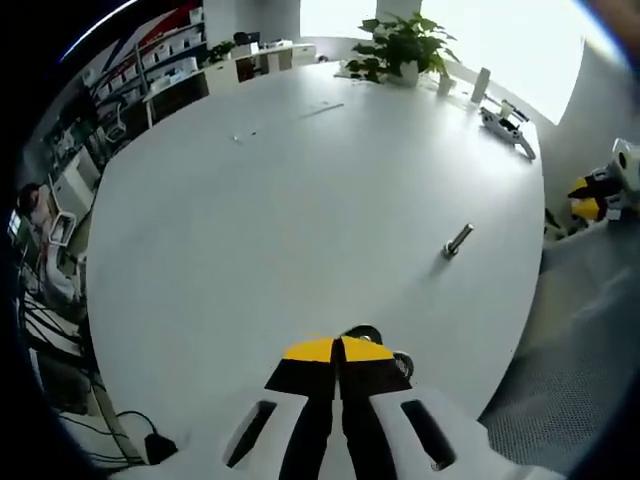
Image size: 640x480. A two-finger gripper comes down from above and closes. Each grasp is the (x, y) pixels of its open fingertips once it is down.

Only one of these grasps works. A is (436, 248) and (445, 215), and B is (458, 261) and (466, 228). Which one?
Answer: B

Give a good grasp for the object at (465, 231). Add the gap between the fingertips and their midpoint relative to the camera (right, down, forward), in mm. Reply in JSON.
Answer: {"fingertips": [[439, 231], [475, 250]], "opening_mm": 53, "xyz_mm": [147, -4, 221]}

